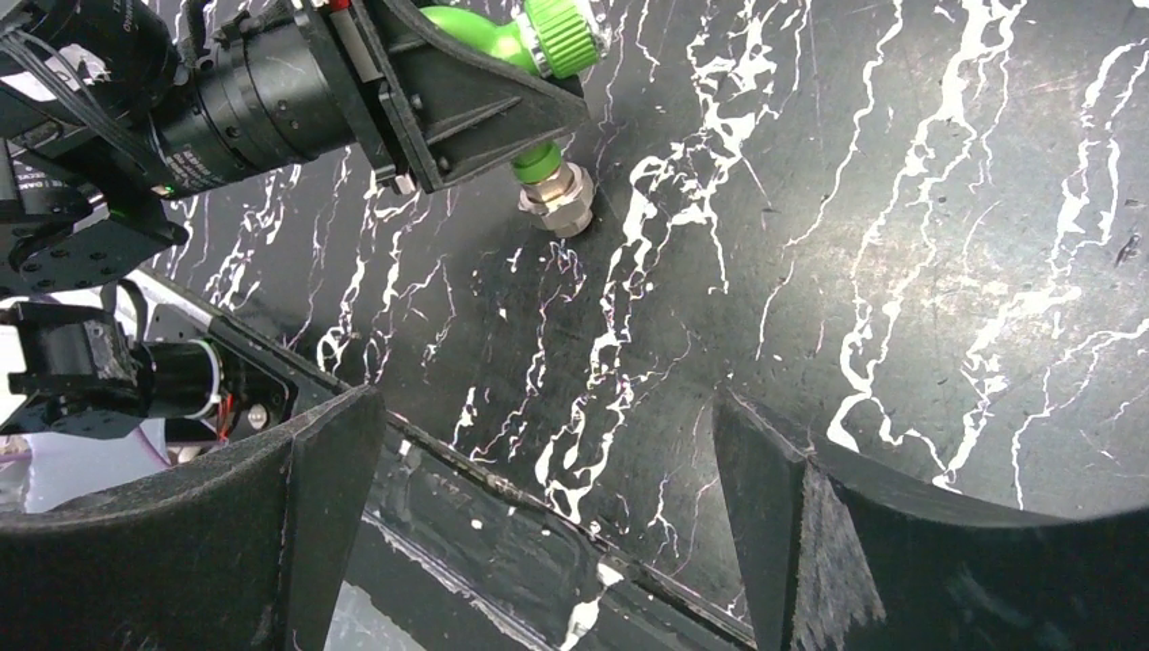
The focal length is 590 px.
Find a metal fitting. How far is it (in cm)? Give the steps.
Location: (556, 200)
Endpoints: (532, 218), (594, 186)
Span in pixels = √((594 − 532)² + (218 − 186)²) = 70 px
True span ≈ 3.9 cm
Distance = focal length × true span ÷ span in pixels = 590 × 3.9 ÷ 70 = 32.9 cm
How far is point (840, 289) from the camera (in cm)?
28.8
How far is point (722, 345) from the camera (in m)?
0.313
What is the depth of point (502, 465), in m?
0.369
